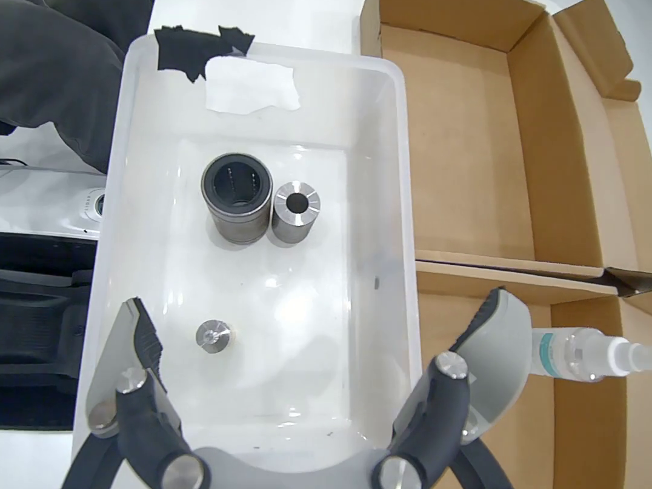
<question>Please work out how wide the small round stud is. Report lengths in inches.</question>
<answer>1.0</answer>
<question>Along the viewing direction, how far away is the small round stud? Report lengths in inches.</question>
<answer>8.3</answer>
